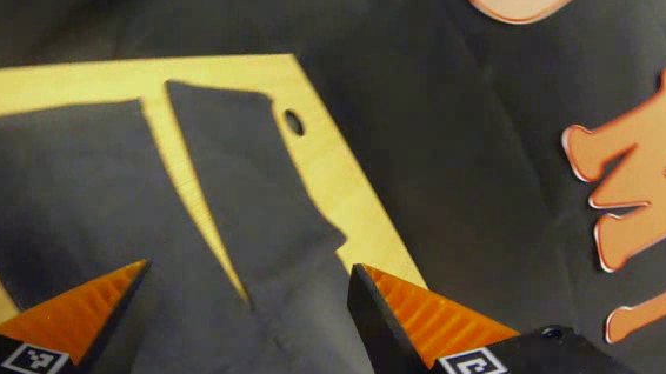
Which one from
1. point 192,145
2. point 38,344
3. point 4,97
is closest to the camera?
point 38,344

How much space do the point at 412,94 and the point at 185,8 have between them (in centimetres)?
59.5

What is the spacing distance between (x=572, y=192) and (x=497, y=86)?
299 mm

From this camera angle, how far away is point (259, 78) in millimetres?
656

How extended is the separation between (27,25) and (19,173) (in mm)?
614

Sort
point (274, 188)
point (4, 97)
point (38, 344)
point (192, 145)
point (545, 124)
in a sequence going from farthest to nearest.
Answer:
point (545, 124), point (274, 188), point (192, 145), point (4, 97), point (38, 344)

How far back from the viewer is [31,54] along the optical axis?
2.097 feet

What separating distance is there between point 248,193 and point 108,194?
20.4 centimetres

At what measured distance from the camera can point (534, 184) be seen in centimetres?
71.1

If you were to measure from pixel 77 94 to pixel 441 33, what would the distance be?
701mm

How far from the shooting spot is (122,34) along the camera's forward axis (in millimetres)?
769

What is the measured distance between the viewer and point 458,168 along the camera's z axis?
0.789 meters

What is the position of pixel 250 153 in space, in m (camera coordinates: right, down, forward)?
(-0.118, -0.053, 0.528)

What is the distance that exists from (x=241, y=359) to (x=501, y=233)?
625 millimetres

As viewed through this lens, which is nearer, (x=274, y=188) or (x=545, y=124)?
(x=274, y=188)

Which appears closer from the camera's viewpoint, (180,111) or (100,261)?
(100,261)

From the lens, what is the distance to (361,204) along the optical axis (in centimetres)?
79.1

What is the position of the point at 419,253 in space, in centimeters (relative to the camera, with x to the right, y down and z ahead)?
(21.2, 18.8, 89.3)

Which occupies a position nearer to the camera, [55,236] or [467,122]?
[55,236]

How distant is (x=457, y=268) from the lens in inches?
33.89

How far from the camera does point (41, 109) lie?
0.267 metres

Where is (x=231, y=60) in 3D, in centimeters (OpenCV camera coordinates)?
(-17.4, -24.7, 59.9)

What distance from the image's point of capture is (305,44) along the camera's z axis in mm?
867
